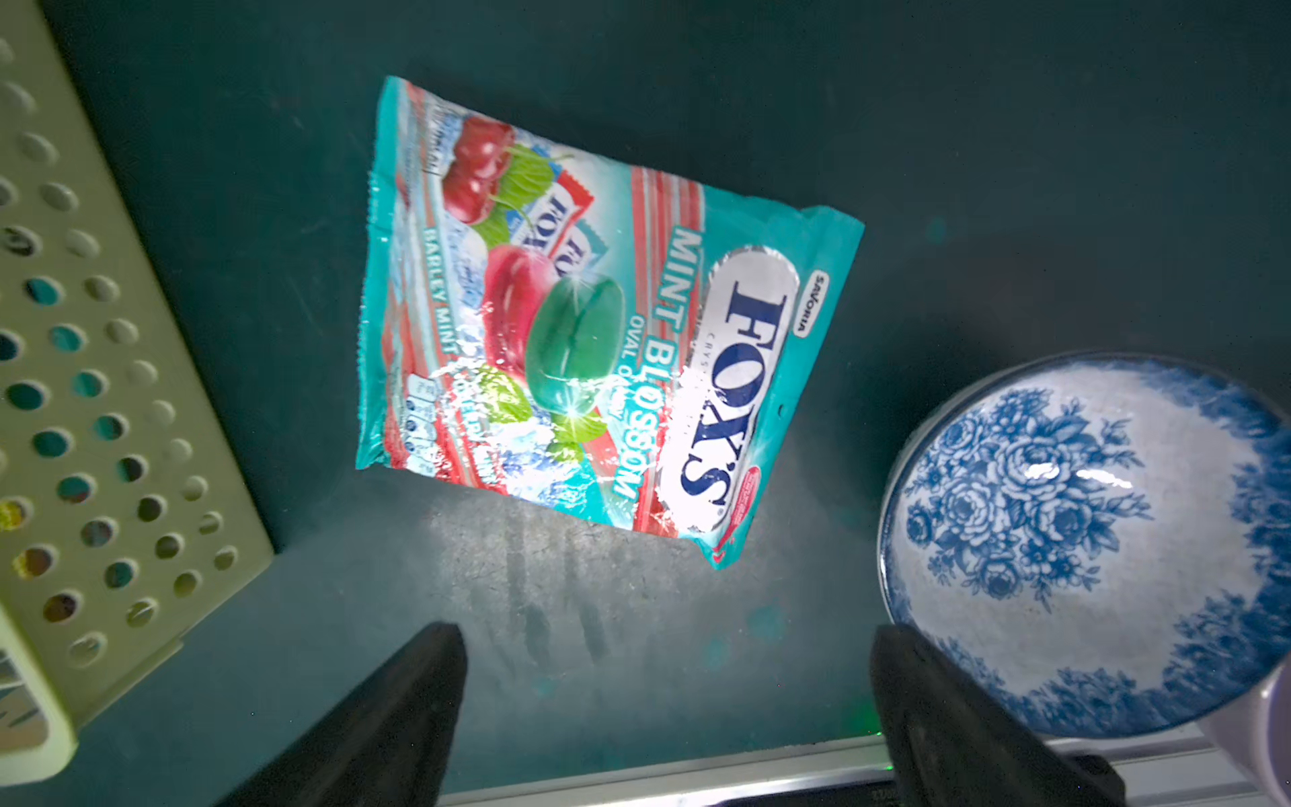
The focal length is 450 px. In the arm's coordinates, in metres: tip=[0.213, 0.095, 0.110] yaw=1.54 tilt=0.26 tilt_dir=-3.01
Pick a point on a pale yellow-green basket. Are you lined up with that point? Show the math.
Pale yellow-green basket: at (132, 533)
Spot straight below the gripper: (670, 489)
Gap right in the image ≈ -0.186 m
Gap up in the image ≈ -0.008 m
Image right, in the arm's axes = (cos(yaw), sin(yaw)) = (cos(1.54), sin(1.54)) = (0.031, 1.000)
Image up, in the arm's axes = (-sin(yaw), cos(yaw)) = (-1.000, 0.031)
Move = gap right × image right + gap up × image up = -0.186 × (0.031, 1.000) + (-0.008) × (-1.000, 0.031) = (0.002, -0.186) m
Goal = tip + move = (0.213, 0.095) + (0.002, -0.186) = (0.215, -0.091) m
Length of the move = √(0.002² + (-0.186)²) = 0.186 m
Lined up (within 0.02 m)? 0.186 ≥ 0.02, so no
